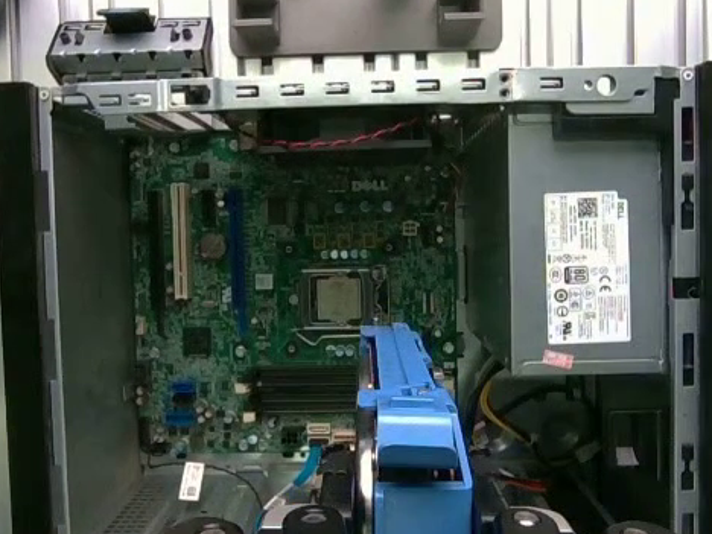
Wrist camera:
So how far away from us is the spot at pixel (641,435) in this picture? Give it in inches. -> 12.4 inches, roughly.
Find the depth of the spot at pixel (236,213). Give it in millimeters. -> Roughly 445 millimeters from the viewpoint.
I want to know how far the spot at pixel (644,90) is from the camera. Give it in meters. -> Estimated at 0.286 meters.
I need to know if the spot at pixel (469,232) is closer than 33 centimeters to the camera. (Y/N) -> N.
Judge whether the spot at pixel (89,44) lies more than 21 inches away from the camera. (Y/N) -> N.
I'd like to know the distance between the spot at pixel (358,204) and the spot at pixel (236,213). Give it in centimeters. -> They're about 9.0 centimeters apart.
